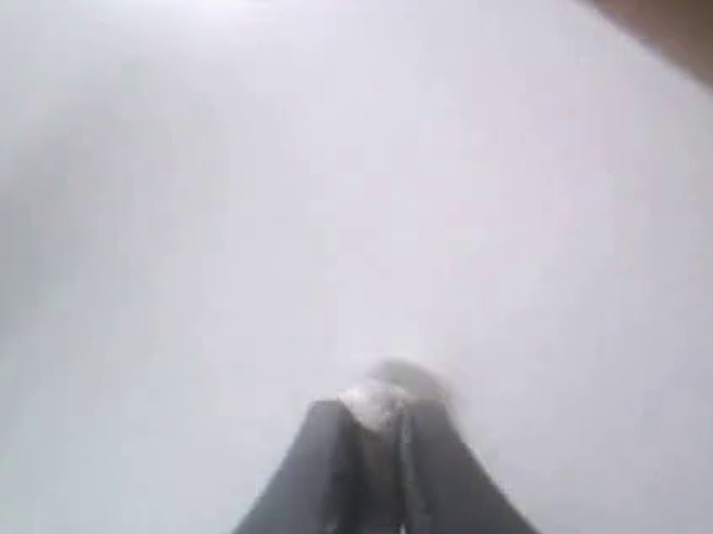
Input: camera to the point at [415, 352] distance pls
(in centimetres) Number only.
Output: 23.5
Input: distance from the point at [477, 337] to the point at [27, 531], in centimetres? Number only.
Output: 16.2
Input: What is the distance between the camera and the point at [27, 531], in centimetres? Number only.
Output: 27.5
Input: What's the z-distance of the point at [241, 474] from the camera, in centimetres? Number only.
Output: 23.9
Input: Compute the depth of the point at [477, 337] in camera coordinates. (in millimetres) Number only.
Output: 229
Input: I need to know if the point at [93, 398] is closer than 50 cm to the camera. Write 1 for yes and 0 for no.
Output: 1
